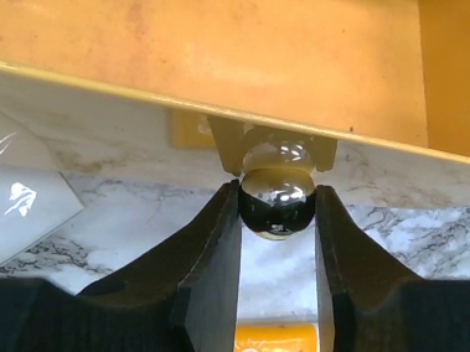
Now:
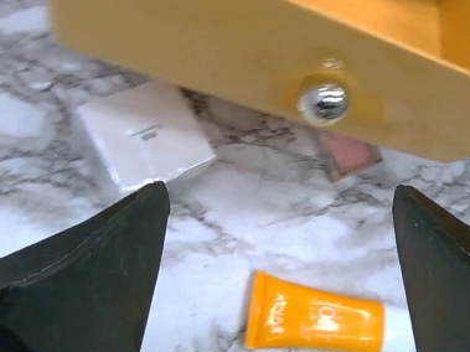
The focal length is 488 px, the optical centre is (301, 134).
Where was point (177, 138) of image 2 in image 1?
[23, 192]
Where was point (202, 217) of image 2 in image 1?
[84, 262]
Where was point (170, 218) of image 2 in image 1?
[39, 272]
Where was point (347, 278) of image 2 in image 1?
[274, 298]
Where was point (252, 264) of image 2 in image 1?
hidden
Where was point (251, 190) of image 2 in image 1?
[148, 214]
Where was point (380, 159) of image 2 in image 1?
hidden
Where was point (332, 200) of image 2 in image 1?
hidden
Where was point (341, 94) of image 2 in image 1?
moved
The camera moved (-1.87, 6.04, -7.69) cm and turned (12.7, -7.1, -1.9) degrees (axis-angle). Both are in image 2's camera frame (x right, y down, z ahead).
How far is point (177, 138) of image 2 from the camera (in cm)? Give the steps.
Same point in image 1: (23, 192)
Lens distortion: small
Without the rotation = (23, 192) rotated by (-12.7, 7.1, 1.9) degrees = (84, 291)
Shift in y = 291 - 138 = 153 px
Pixels from centre = 291 - 134 = 157 px
Depth = (focal length × move down - pixels from centre × move ahead) / shift = (488 × 6.04 - 157 × (-7.69)) / 153 = (2947.52 - (-1207.33)) / 153 = 4154.85 / 153 = 27.2 cm
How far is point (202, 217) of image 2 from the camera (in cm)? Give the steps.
Same point in image 1: (84, 262)
Lens distortion: small
Without the rotation = (84, 262) rotated by (-12.7, 7.1, 1.9) degrees = (132, 370)
Shift in y = 370 - 217 = 153 px
Pixels from centre = 370 - 134 = 236 px
Depth = (focal length × move down - pixels from centre × move ahead) / shift = (488 × 6.04 - 236 × (-7.69)) / 153 = (2947.52 - (-1814.84)) / 153 = 4762.36 / 153 = 31.1 cm
